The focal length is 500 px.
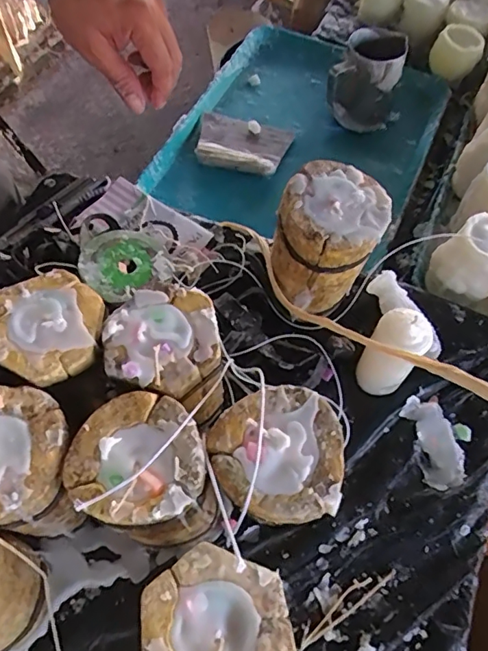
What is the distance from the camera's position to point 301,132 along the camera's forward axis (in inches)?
29.25

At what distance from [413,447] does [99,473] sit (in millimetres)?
304

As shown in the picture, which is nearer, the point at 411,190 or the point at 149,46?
the point at 149,46

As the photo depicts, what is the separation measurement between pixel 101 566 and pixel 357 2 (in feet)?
3.034

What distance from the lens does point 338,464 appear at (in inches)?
13.11

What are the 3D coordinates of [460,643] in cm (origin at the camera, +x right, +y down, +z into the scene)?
(17.9, 26.2, 41.4)

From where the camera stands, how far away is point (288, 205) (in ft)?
1.397

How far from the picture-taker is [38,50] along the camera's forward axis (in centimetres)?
180.3

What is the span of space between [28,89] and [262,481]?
1833mm

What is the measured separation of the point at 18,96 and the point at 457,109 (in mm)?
1511

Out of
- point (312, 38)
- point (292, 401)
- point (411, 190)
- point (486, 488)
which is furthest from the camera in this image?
point (312, 38)

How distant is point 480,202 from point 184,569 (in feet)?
1.680

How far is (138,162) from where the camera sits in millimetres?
1572

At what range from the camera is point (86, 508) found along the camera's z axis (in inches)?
12.67

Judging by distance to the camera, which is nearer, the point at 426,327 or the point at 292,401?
the point at 292,401

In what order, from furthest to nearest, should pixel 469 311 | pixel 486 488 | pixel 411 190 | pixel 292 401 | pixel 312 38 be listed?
pixel 312 38
pixel 411 190
pixel 469 311
pixel 486 488
pixel 292 401

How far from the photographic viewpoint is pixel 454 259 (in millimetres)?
547

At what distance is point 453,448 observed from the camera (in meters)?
0.485

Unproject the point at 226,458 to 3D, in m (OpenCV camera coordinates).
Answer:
(-0.012, 0.089, 0.336)

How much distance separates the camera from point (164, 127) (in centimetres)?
158.5

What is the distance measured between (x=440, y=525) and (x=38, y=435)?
0.351 metres

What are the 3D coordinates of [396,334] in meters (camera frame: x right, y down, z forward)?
(0.132, 0.007, 0.435)

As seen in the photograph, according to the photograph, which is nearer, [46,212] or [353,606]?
[353,606]
